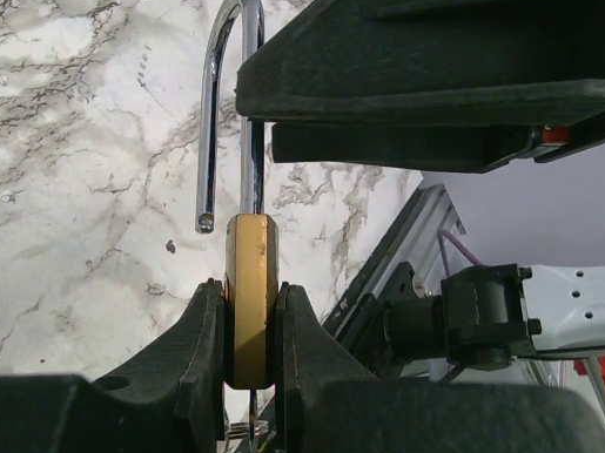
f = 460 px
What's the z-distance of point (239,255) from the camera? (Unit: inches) roughly 4.6 in
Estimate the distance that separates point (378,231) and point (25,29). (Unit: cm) roughly 39.8 cm
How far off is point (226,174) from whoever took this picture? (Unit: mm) roughly 373 mm
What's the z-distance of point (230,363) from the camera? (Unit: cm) roughly 8.3 cm
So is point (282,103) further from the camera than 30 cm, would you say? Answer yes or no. no
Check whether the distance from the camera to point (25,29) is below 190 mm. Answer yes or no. no
